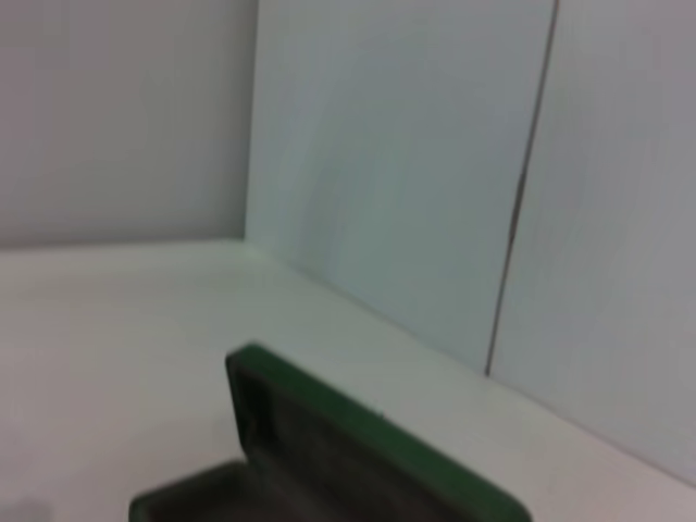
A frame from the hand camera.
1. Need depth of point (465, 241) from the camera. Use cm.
47.6
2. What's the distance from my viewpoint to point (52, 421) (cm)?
35.8
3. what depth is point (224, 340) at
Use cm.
48.0
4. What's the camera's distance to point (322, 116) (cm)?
59.4
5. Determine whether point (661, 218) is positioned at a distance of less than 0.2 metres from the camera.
no
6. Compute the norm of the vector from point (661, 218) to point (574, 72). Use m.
0.102
